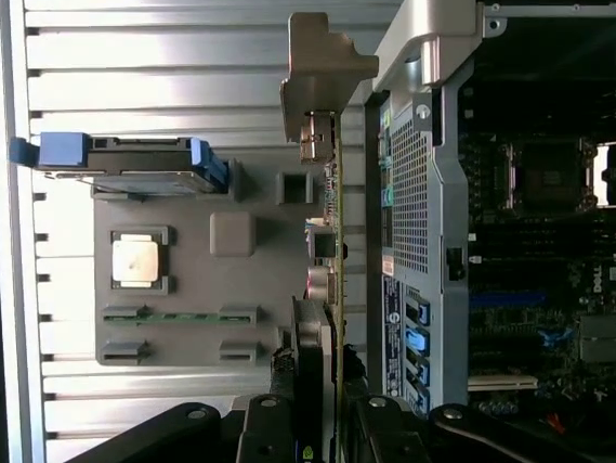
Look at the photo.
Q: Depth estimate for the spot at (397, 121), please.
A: 35.4cm
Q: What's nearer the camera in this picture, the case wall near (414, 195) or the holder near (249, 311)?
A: The case wall
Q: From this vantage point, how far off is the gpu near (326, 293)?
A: 15.2cm
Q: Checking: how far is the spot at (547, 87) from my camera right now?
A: 41.5cm
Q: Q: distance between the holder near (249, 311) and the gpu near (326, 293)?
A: 25.3cm
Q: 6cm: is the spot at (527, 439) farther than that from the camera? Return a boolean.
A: True
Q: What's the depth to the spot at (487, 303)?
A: 41.3cm
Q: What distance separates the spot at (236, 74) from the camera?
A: 41.9cm
